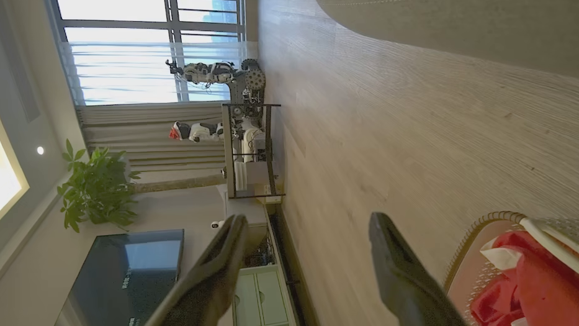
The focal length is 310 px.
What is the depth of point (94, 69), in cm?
346.0
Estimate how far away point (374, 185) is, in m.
1.02
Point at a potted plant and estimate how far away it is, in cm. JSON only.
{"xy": [97, 190], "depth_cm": 325.9}
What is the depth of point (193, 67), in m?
3.27
